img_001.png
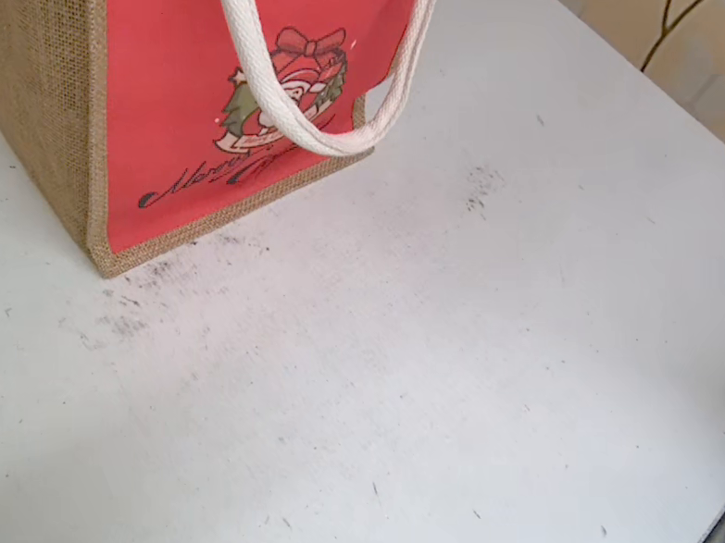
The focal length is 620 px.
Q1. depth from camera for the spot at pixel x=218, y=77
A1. 0.349 metres.

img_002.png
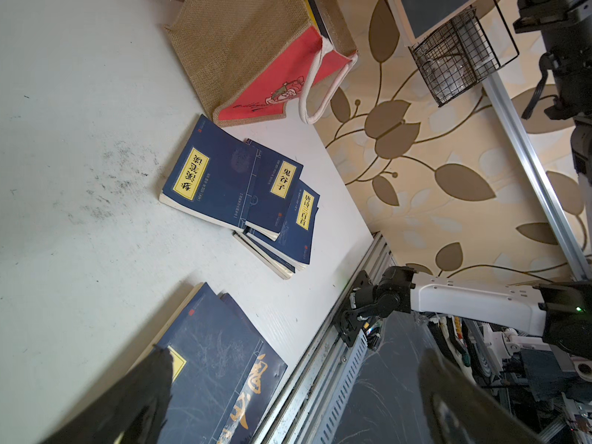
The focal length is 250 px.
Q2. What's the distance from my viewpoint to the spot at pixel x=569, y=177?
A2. 0.543 metres.

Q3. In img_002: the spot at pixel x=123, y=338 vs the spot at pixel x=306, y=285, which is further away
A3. The spot at pixel x=306, y=285.

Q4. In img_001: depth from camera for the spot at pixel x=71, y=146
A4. 0.352 metres.

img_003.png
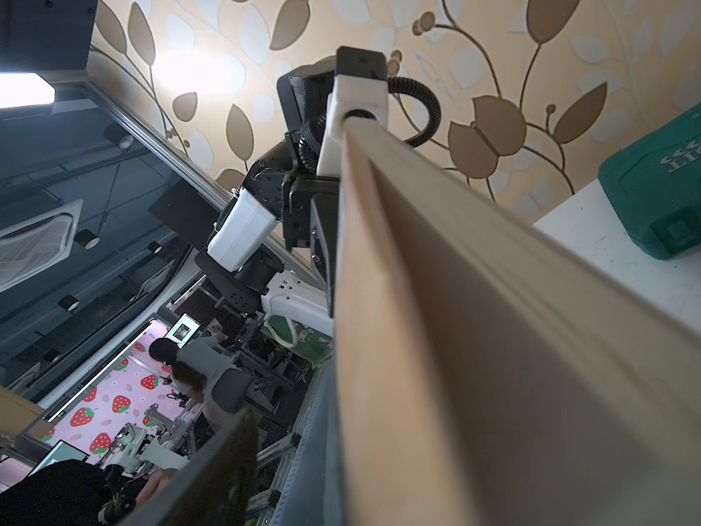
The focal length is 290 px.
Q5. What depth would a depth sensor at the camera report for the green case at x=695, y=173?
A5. 0.299 metres.

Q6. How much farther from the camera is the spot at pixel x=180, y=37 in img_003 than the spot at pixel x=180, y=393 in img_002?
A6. 0.378 metres.

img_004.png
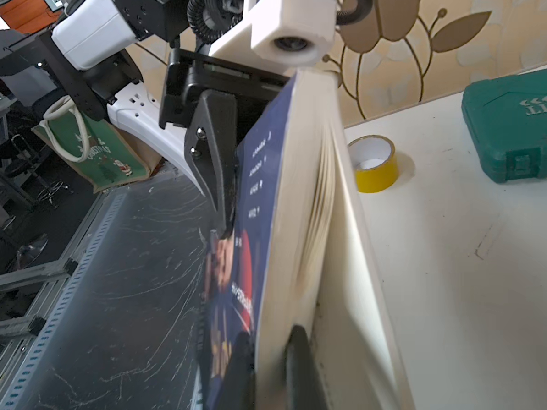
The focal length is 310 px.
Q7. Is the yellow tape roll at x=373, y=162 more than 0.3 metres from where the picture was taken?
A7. Yes.

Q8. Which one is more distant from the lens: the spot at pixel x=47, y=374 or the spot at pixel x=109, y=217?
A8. The spot at pixel x=109, y=217.

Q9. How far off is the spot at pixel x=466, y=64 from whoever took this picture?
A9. 0.670 metres.

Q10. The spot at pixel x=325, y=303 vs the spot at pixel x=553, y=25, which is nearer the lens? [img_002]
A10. The spot at pixel x=553, y=25.

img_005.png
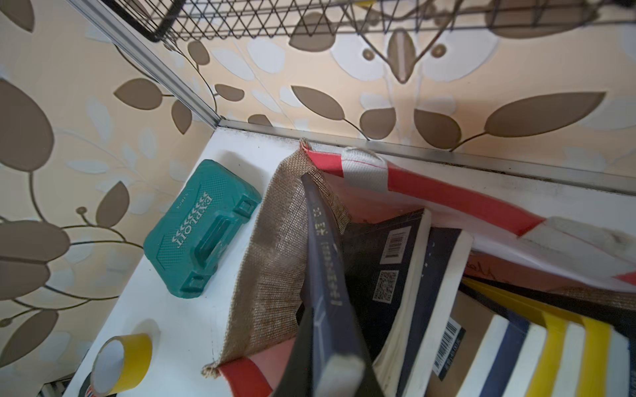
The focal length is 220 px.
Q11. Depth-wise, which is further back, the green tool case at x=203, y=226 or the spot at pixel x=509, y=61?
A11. The green tool case at x=203, y=226.

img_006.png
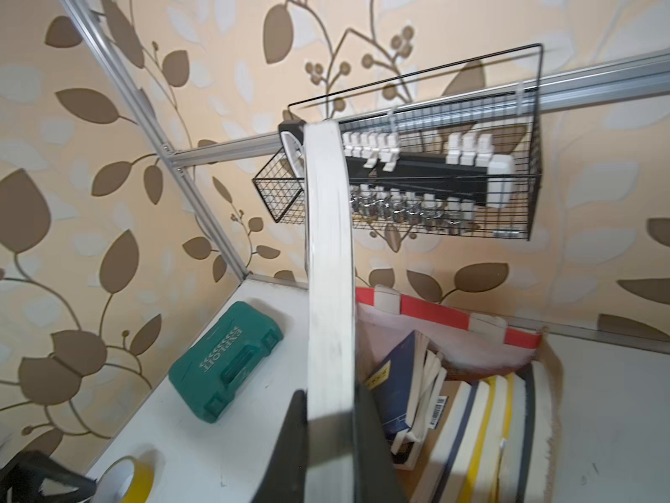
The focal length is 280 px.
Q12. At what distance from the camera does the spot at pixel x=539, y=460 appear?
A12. 0.270 metres.

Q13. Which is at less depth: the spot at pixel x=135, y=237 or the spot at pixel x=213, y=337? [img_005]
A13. The spot at pixel x=213, y=337.

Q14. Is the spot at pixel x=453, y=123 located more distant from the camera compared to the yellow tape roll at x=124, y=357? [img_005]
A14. No.

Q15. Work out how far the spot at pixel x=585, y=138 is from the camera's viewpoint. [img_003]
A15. 0.547 metres.

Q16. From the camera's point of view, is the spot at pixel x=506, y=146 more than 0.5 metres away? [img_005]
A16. No.

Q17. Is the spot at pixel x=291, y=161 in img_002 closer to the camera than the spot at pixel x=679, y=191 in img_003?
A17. No.

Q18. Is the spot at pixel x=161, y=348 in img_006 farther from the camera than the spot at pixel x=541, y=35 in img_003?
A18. Yes.

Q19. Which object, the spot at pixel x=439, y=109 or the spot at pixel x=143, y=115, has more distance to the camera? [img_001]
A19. The spot at pixel x=439, y=109.

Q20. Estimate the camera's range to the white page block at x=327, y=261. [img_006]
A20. 0.083 metres.

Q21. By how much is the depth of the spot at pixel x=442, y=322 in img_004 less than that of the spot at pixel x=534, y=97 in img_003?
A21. 0.160 metres.

